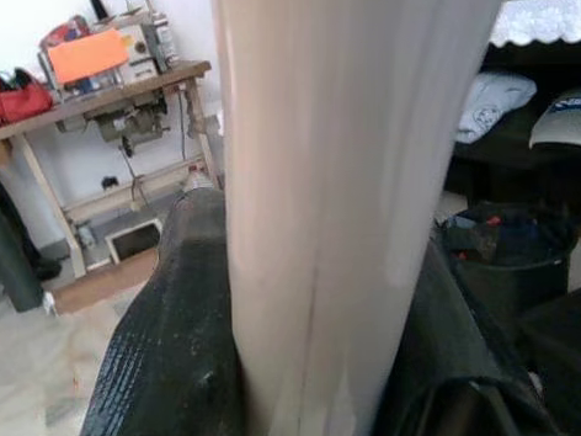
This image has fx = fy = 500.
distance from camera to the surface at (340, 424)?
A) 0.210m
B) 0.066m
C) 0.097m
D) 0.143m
B
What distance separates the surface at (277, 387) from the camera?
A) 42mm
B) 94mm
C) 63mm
C
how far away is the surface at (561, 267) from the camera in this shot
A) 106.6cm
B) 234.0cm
A
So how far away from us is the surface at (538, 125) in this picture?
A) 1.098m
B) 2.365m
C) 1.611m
A
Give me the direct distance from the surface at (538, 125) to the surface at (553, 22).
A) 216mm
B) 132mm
A
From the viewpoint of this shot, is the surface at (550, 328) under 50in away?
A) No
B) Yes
B
